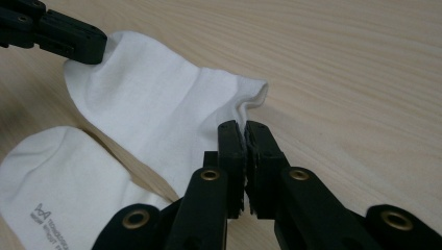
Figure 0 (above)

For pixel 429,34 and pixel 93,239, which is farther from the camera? Pixel 429,34
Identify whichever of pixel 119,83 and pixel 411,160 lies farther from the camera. Pixel 119,83
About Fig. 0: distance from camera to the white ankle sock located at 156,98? 173 millimeters
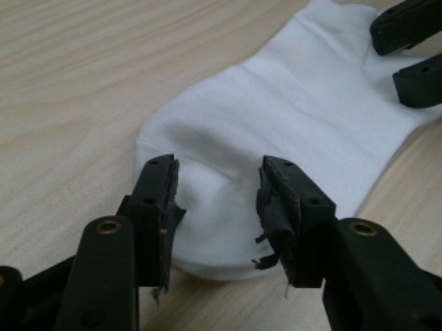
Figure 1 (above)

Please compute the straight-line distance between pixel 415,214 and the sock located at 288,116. 70 millimeters
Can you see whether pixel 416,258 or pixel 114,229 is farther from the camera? Pixel 416,258
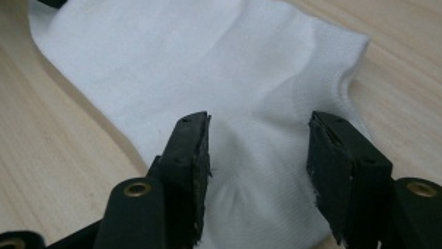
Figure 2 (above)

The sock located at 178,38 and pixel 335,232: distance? 97 millimeters
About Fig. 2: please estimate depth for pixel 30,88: 148 millimeters
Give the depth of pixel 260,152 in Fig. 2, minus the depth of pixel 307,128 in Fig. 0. -74 millimeters
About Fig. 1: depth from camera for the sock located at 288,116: 131 millimeters
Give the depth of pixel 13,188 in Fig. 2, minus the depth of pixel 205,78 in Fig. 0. -34 millimeters
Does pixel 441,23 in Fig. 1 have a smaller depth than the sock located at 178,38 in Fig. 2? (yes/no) No
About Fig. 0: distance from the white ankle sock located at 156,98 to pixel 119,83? 32 millimeters
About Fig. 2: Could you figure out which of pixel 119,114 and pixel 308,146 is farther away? Pixel 119,114
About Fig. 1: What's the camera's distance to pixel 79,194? 109 millimeters
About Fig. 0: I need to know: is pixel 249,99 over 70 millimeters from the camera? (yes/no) Yes
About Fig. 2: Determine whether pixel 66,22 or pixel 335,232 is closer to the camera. Pixel 335,232
